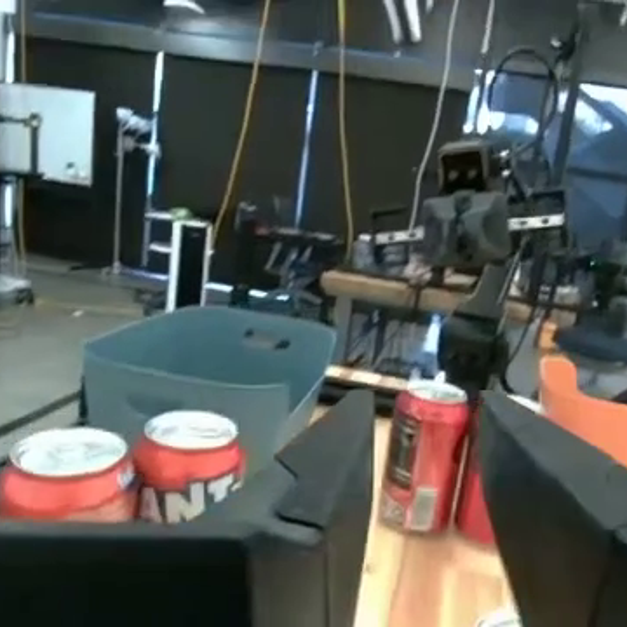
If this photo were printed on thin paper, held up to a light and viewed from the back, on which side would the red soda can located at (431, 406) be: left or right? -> Left
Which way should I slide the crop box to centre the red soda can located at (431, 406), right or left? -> Right
